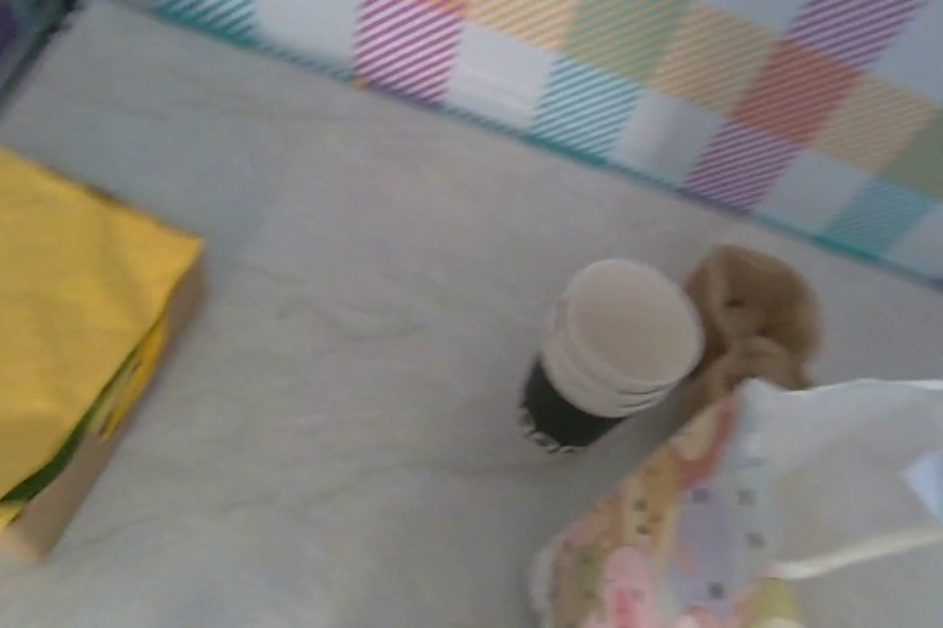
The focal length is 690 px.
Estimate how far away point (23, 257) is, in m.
0.39
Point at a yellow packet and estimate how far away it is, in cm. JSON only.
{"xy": [67, 341], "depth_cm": 37.9}
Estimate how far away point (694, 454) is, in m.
0.27
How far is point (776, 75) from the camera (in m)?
0.62
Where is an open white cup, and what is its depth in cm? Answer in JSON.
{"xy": [614, 341], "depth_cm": 39.6}
